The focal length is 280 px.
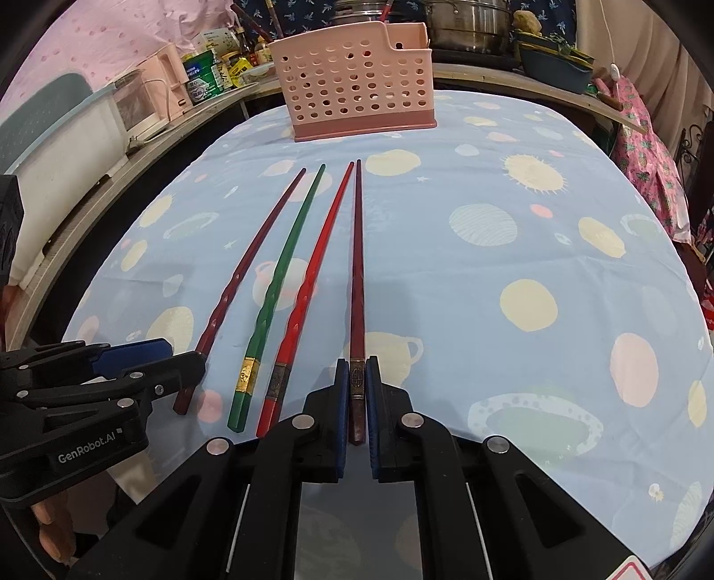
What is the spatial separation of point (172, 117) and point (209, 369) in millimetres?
812

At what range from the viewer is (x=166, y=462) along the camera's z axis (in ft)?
0.36

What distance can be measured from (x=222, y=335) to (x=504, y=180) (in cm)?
25.0

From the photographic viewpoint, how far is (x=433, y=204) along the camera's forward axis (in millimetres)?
193

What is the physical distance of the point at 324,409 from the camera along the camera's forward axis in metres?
0.09

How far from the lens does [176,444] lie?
0.12 meters

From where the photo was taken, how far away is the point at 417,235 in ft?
0.58

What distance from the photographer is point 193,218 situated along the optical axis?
24.8cm

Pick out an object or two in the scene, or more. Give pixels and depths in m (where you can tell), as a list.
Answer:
- wooden counter (110, 190)
- green basin (554, 62)
- white appliance (58, 147)
- pink perforated utensil basket (357, 80): 0.243 m
- maroon chopstick (358, 267): 0.165 m

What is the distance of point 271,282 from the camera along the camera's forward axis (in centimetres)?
17.1

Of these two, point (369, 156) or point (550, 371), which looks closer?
point (550, 371)

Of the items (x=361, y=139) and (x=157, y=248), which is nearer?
(x=157, y=248)

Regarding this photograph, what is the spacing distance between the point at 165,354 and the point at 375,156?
0.825 feet

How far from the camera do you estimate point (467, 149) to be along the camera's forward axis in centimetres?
24.0

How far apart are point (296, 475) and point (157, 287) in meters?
0.22

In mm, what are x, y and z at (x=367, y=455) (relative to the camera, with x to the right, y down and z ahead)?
(4, 67, 105)

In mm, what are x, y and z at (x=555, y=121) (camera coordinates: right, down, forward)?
(331, -300, 302)

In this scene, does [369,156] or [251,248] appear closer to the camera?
[251,248]
